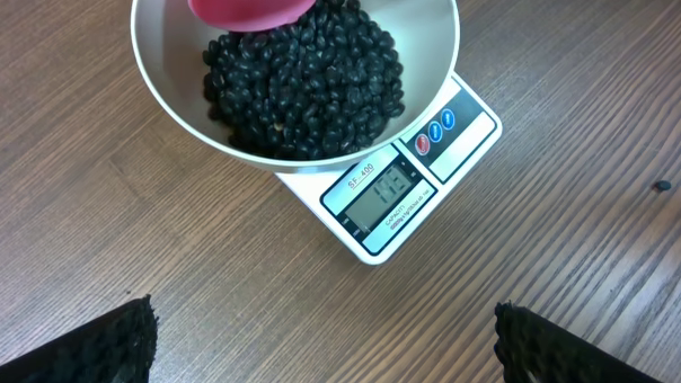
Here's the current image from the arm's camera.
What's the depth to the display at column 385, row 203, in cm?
25.6 centimetres
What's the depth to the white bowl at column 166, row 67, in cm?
19.7 centimetres
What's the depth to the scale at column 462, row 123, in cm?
27.6 centimetres
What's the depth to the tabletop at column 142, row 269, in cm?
24.9 centimetres
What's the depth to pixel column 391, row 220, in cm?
25.5 centimetres
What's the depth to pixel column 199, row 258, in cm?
25.5 centimetres
